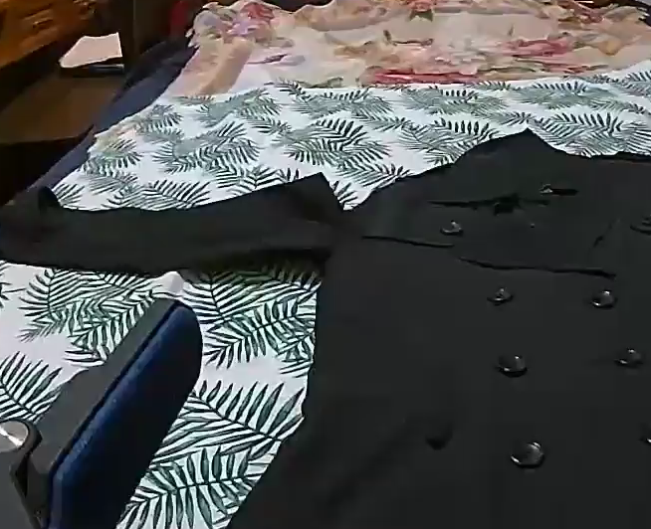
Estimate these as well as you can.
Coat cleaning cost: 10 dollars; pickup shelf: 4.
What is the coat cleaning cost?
The coat cleaning cost is 10 dollars.
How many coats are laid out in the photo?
There is one coat.
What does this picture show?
A black buttoned coat is spread out on a white cloth with green leaf patterns, with a floral fabric behind it and a blue-padded gripper part at the lower left.
Is it more than 2100 mm from the camera to point column 290, row 138?
no
How much further away from here is point column 151, row 294 than the black double-breasted coat at column 533, row 363? Measure in mm. A rough figure will do.
My estimate is 141 mm.
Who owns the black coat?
I can't tell from the photo who owns the coat.
